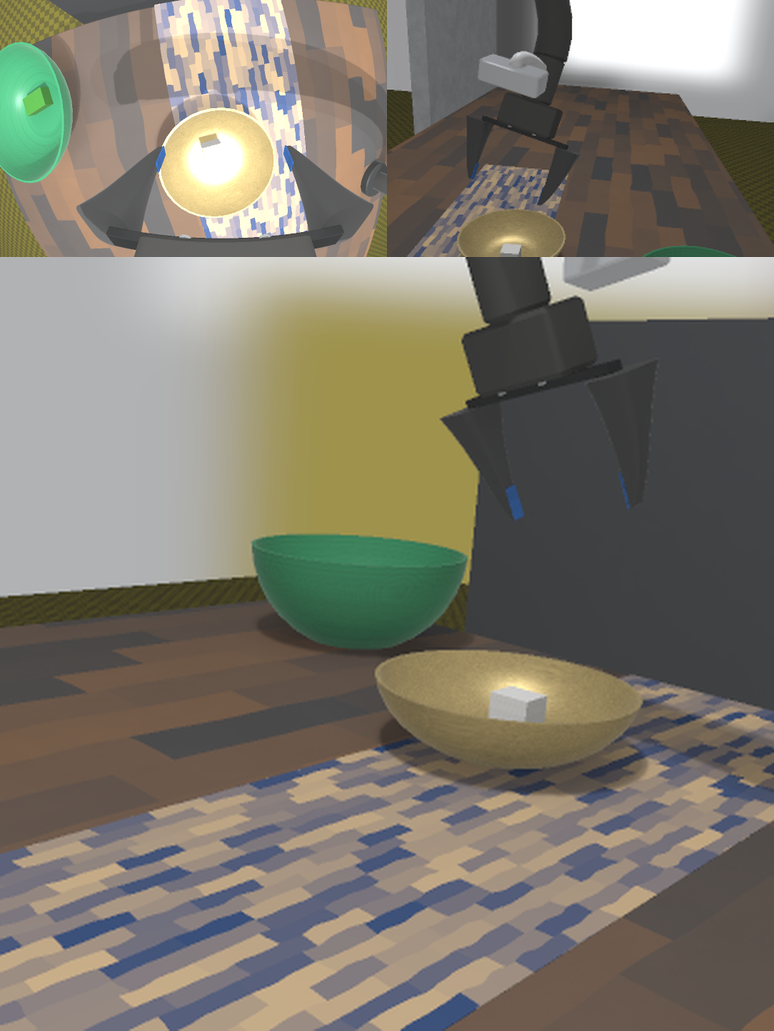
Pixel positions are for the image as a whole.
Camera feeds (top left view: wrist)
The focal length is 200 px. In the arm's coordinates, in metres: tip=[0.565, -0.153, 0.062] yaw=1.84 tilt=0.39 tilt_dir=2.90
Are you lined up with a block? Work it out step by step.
Block: at (38, 101)
Where the gripper would land: (205, 123)
Error right in the image ≈ -0.261 m
Error up in the image ≈ 0.042 m
Image right, in the arm's axes = (cos(yaw), sin(yaw)) = (cos(1.84), sin(1.84)) = (-0.266, 0.964)
Image up, in the arm's axes = (-sin(yaw), cos(yaw)) = (-0.964, -0.266)
Move = error right * image right + error up * image up = -0.261 * (-0.266, 0.964) + 0.042 * (-0.964, -0.266) = (0.029, -0.263) m
Goal = tip + move = (0.565, -0.153) + (0.029, -0.263) = (0.594, -0.416) m
Distance to move = sqrt(0.029^2 + (-0.263)^2) = 0.265 m
Lined up (within 0.02 m)? 0.265 >= 0.02, so no
